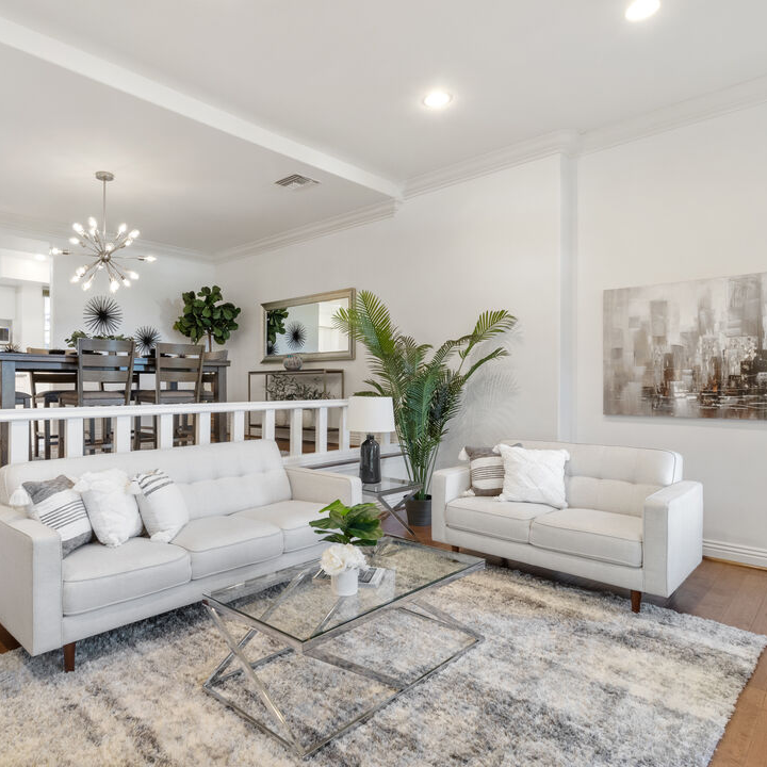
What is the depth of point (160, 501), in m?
2.52
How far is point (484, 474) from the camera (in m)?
3.38
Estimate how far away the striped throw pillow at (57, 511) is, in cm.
231.4
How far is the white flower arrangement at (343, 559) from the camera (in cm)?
192.3
